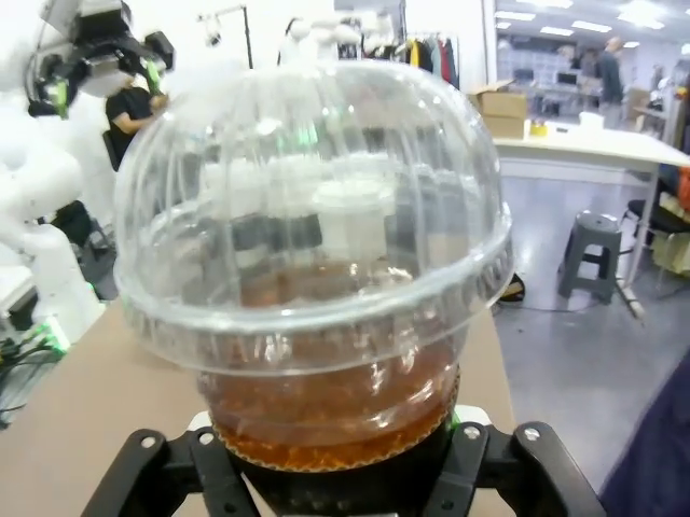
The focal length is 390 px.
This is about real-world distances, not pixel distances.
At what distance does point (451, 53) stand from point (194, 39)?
244.7 centimetres

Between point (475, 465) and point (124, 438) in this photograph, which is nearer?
point (475, 465)

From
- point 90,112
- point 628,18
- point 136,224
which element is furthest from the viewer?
point 628,18

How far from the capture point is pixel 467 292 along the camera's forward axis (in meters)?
0.076

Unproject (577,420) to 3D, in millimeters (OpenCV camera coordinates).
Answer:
(856, 564, 1191)

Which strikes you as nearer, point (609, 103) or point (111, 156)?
point (111, 156)

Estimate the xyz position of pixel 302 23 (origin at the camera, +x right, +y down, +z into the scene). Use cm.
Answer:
(-25.1, -141.2, 193.2)

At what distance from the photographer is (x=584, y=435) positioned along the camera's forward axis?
112.7cm

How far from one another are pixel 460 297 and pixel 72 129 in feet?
10.494

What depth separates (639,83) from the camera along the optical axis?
3.865 metres

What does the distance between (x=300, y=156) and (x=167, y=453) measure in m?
0.085

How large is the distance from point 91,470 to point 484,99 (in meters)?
1.546

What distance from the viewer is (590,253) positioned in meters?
2.019

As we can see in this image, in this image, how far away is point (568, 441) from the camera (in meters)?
1.127

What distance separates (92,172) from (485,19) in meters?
4.355

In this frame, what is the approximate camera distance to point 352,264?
0.245 ft

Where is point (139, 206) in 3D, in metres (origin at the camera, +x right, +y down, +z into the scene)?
(-0.044, -0.013, 0.075)

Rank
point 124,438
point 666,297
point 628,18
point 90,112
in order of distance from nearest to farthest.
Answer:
point 124,438
point 666,297
point 90,112
point 628,18

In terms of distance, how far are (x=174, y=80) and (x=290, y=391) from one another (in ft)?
8.895

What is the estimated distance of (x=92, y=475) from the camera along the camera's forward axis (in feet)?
0.978

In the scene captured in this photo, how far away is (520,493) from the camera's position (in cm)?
8.5

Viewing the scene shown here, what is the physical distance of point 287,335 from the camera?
68 millimetres

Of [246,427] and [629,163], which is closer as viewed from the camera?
[246,427]
